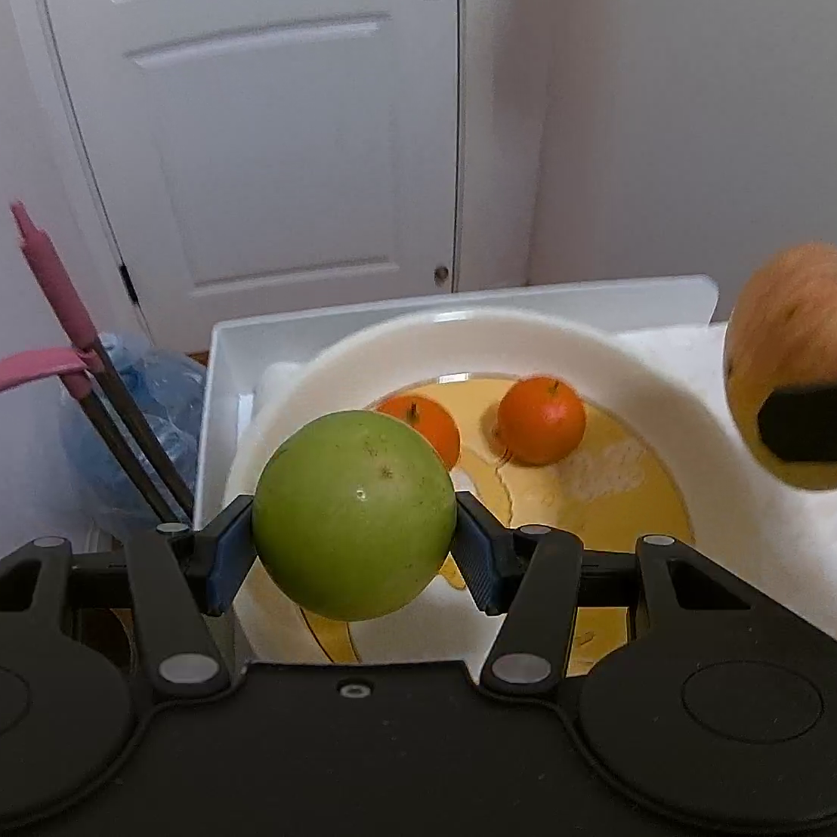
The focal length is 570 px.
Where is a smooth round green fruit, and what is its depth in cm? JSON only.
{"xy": [353, 501], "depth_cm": 11.9}
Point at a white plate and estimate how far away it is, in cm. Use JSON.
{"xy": [386, 357], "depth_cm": 25.4}
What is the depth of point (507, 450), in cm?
23.8
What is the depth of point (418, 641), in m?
0.18
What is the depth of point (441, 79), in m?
1.00
